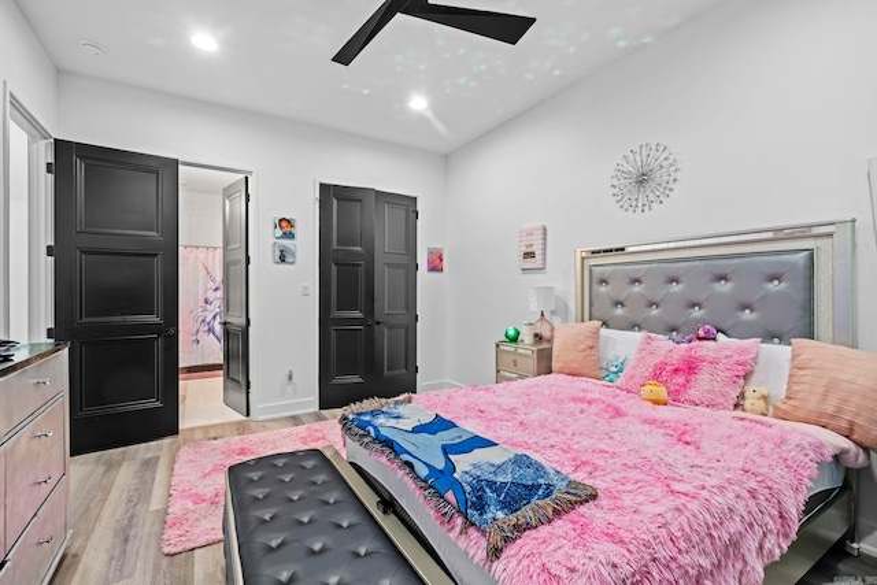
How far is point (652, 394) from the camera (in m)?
2.26
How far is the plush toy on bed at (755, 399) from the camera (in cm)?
209.0
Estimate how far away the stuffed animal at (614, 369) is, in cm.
283.0
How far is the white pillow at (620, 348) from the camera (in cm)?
291.2
